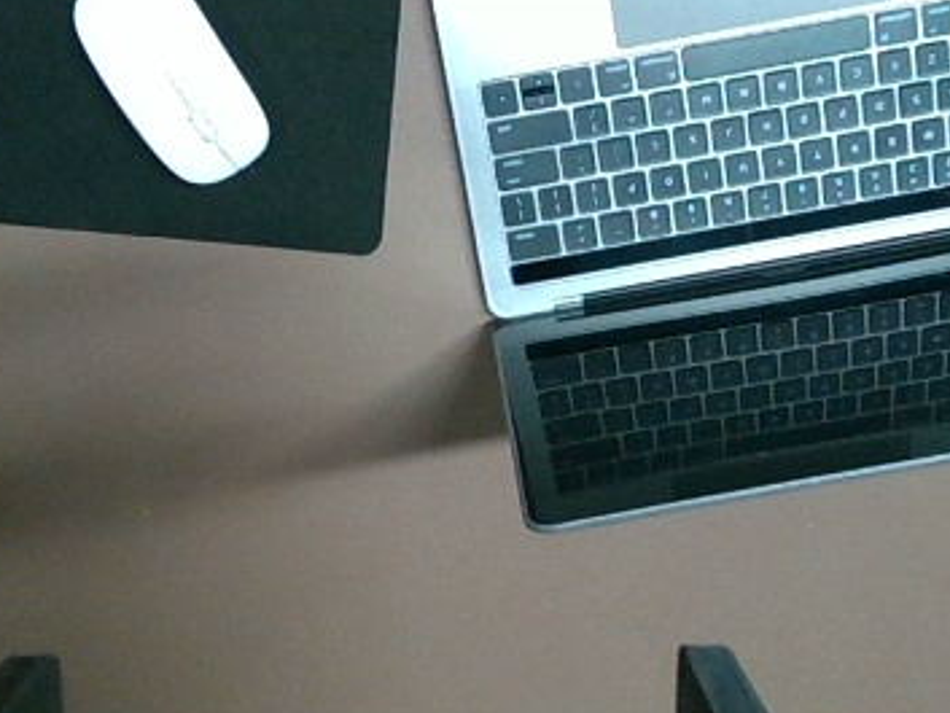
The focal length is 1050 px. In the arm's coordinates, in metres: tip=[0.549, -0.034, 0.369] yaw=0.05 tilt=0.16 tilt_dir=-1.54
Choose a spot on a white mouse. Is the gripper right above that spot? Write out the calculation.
White mouse: pixel (160, 60)
Spot straight below the gripper: (423, 222)
Gap right in the picture ≈ -0.121 m
Gap up in the picture ≈ 0.083 m
Picture right, in the arm's axes = (cos(yaw), sin(yaw)) = (cos(0.05), sin(0.05)) = (0.999, 0.050)
Picture up, in the arm's axes = (-sin(yaw), cos(yaw)) = (-0.050, 0.999)
Move = gap right · picture right + gap up · picture up = -0.121 · (0.999, 0.050) + 0.083 · (-0.050, 0.999) = (-0.125, 0.077) m
Goal = tip + move = (0.549, -0.034) + (-0.125, 0.077) = (0.424, 0.043) m
Length of the move = √((-0.125)² + 0.077²) = 0.147 m
Lined up (within 0.02 m)? 0.147 ≥ 0.02, so no
